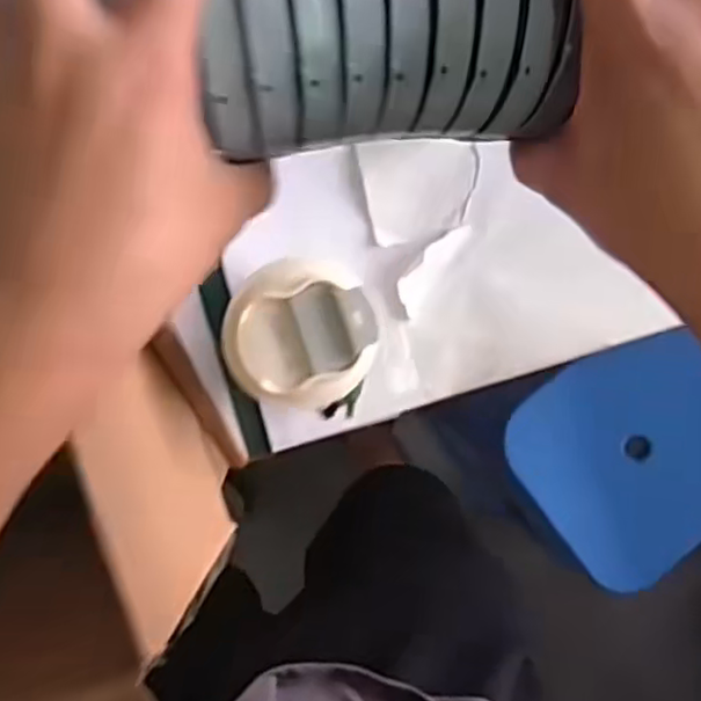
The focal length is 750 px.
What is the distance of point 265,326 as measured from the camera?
0.44 meters

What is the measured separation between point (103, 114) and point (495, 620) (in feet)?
1.72

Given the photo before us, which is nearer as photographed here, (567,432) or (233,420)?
(233,420)

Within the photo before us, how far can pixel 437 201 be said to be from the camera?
1.911 ft

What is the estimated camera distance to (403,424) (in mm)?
1332

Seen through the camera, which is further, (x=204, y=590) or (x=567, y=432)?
(x=567, y=432)

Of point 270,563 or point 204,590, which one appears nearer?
point 204,590

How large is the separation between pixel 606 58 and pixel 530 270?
0.38 meters

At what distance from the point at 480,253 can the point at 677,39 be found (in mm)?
384

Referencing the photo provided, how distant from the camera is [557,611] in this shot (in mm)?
1384

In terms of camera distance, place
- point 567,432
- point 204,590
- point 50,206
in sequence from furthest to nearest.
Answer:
point 567,432 > point 204,590 > point 50,206

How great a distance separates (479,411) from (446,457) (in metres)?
0.10

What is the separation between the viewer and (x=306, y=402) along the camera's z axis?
17.88 inches

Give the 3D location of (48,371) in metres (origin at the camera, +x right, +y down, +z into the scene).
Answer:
(-0.085, 0.004, 0.223)

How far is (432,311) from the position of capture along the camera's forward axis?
23.52 inches

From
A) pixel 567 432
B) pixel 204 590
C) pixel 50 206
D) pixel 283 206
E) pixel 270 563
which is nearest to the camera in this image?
pixel 50 206

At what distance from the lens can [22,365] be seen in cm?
22.1

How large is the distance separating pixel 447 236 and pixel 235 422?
0.22 metres

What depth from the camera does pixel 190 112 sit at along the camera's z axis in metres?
0.23

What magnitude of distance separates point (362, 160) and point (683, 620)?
1.04 meters

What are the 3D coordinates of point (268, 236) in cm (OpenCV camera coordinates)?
(-6.2, -9.0, 57.7)

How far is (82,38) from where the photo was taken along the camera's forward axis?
0.687 feet

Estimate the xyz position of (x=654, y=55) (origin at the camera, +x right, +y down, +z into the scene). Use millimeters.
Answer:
(93, -90, 214)
